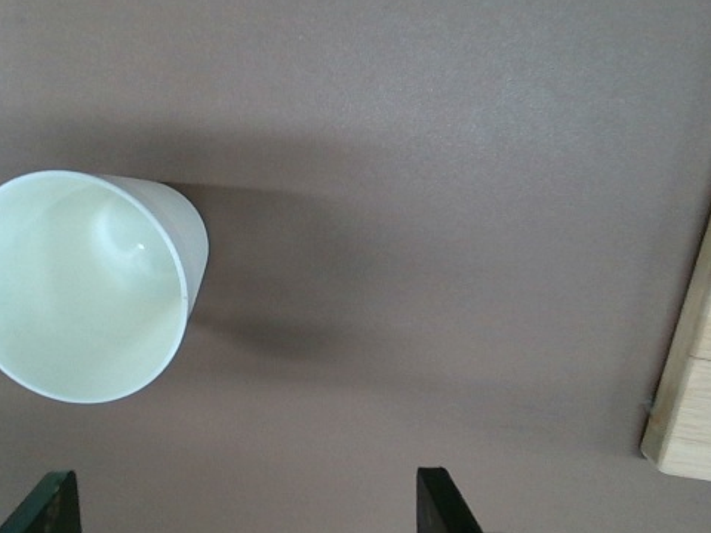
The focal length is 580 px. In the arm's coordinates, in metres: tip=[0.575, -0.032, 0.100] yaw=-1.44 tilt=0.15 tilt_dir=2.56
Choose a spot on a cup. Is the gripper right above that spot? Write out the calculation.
Cup: at (82, 280)
Where the gripper would land: (279, 351)
Gap right in the picture: about -0.080 m
Gap up in the picture: about 0.038 m
Picture right, in the arm's axes = (cos(yaw), sin(yaw)) = (cos(-1.44), sin(-1.44)) = (0.130, -0.991)
Picture up, in the arm's axes = (-sin(yaw), cos(yaw)) = (0.991, 0.130)
Move = gap right * picture right + gap up * picture up = -0.080 * (0.130, -0.991) + 0.038 * (0.991, 0.130) = (0.027, 0.084) m
New position = tip + move = (0.575, -0.032) + (0.027, 0.084) = (0.602, 0.052) m
Length of the move = sqrt(0.027^2 + 0.084^2) = 0.088 m
Lined up (within 0.02 m)? 0.088 >= 0.02, so no
